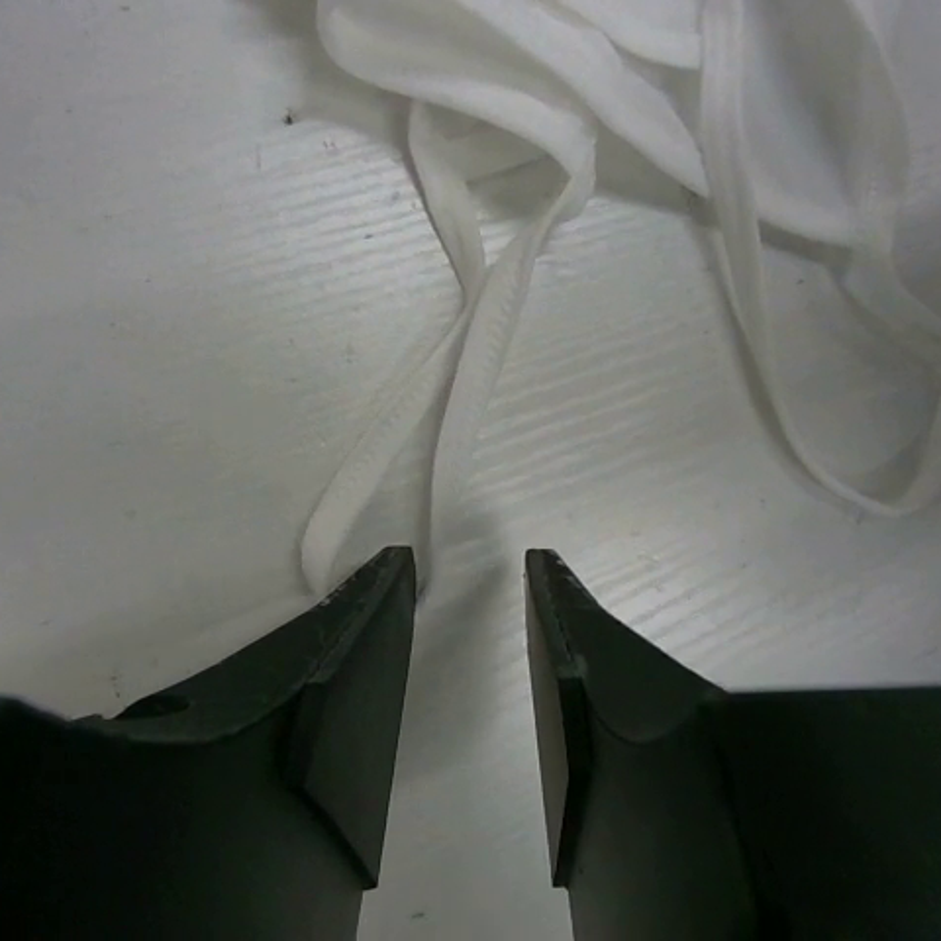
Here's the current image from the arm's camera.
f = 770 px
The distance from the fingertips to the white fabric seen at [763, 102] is 12.6 centimetres.
